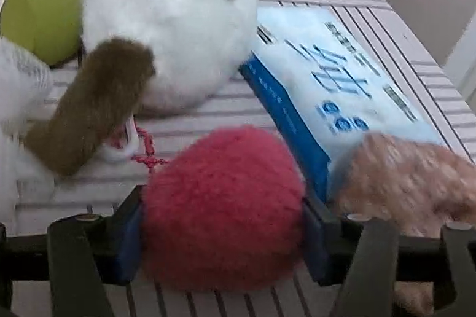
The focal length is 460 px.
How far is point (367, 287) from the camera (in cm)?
7.3
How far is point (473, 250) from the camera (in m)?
0.083
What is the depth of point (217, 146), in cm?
13.6
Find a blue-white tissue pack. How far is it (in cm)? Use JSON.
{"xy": [337, 85], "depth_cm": 20.7}
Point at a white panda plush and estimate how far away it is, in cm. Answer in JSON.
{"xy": [164, 24], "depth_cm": 15.4}
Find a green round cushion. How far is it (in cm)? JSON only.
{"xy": [39, 18], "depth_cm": 18.0}
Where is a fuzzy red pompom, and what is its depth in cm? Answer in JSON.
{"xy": [223, 203], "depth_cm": 12.6}
